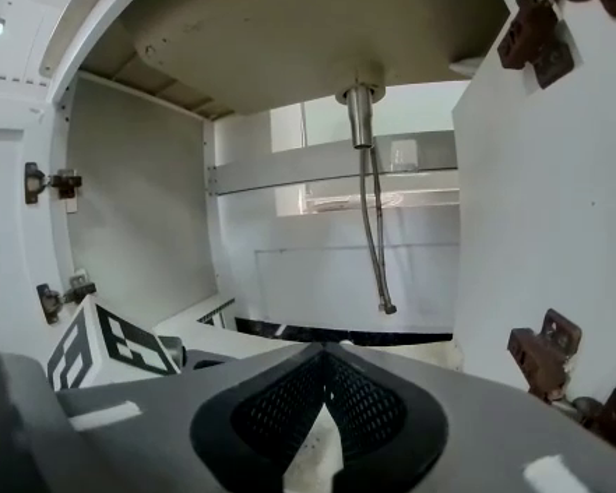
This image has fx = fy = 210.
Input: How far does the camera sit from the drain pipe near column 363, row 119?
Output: 250 millimetres
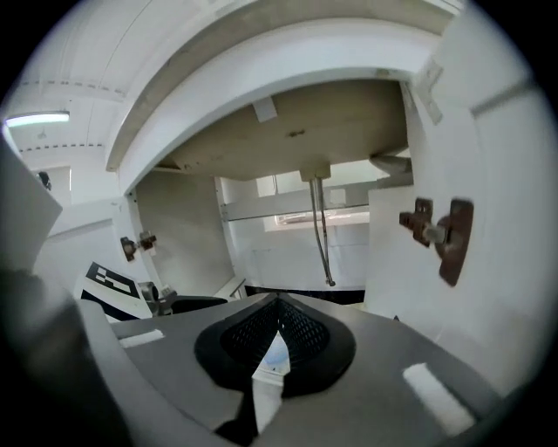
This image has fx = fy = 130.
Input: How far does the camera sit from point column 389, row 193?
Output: 171 millimetres
